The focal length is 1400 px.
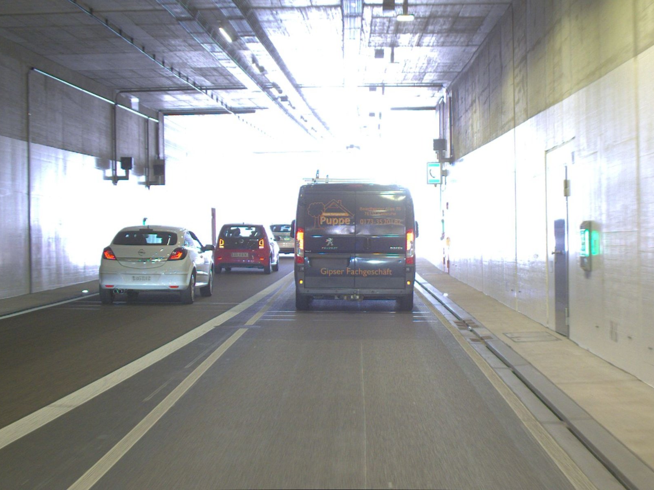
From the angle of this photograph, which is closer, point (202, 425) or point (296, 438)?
point (296, 438)

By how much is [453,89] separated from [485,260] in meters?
9.10

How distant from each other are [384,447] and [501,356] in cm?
683

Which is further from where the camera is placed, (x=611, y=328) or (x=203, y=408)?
(x=611, y=328)

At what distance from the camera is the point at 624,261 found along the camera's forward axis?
14.5 metres

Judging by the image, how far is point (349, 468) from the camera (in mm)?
9023

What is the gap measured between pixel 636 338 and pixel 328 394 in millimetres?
3325

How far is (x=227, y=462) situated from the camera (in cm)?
915

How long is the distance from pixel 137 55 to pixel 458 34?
6945mm

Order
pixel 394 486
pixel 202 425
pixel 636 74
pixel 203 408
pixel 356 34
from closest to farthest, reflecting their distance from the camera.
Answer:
pixel 394 486, pixel 202 425, pixel 203 408, pixel 636 74, pixel 356 34

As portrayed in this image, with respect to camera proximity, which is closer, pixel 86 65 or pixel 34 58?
pixel 34 58

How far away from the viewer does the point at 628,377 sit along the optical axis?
13551mm

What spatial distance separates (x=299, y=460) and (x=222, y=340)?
8.90m

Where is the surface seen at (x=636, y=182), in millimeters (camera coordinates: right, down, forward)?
(3036, -610, 13750)

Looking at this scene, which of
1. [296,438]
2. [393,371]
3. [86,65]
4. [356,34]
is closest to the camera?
[296,438]

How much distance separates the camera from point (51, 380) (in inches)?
541

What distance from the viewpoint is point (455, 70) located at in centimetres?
3347

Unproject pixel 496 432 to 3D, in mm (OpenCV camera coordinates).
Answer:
(1281, 1407, 10567)

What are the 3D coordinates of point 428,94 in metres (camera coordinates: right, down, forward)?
(2.90, -4.29, 40.05)

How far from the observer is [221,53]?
27701mm

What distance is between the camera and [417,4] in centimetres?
2303

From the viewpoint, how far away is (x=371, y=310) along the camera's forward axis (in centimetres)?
2385

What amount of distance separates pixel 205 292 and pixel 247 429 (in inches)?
580
